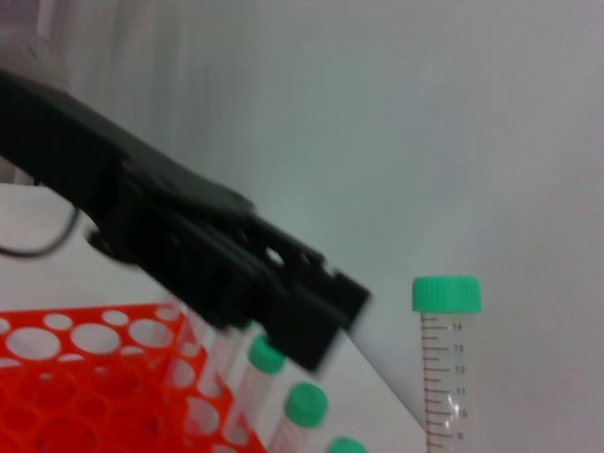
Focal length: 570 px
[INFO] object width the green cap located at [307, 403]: 19 millimeters
